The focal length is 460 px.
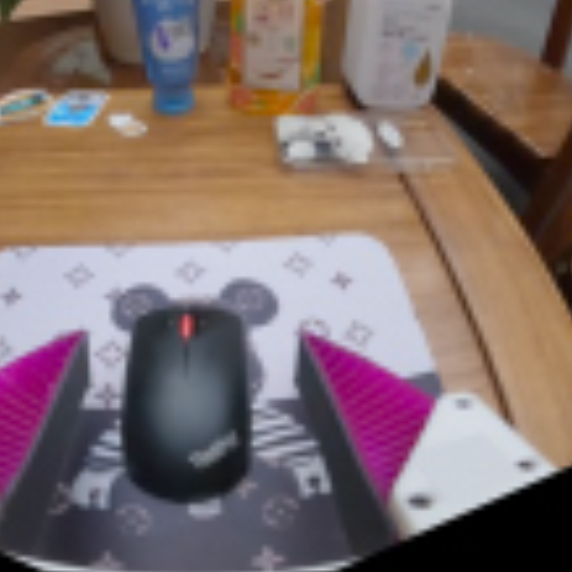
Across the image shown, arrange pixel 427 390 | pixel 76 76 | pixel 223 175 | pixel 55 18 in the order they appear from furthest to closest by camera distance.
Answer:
pixel 55 18, pixel 76 76, pixel 223 175, pixel 427 390

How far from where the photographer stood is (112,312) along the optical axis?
242mm

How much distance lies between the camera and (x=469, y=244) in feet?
0.999

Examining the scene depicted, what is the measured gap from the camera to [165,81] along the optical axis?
1.151 feet

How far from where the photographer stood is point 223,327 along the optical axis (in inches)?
8.67

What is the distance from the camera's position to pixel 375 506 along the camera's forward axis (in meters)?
0.091

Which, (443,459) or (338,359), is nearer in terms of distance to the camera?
(443,459)

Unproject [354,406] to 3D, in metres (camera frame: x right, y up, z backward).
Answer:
(0.021, -0.036, -0.133)

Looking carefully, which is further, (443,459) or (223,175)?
(223,175)

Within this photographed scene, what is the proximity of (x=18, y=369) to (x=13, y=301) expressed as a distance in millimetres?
129

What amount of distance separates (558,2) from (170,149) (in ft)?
4.081

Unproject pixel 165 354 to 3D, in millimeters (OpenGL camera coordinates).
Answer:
(-53, -32, -202)

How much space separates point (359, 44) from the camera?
364 mm

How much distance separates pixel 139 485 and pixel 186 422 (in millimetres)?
40

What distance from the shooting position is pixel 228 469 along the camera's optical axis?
0.184m

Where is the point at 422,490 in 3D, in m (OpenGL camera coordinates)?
(0.030, -0.044, -0.086)

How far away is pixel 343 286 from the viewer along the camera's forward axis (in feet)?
0.895

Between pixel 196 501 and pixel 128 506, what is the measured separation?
3.0 cm

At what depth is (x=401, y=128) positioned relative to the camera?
0.380 metres

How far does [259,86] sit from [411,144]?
0.140 meters

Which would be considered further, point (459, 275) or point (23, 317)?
point (459, 275)

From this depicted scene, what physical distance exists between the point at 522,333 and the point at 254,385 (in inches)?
6.61

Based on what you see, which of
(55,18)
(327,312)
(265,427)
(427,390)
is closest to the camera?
(265,427)
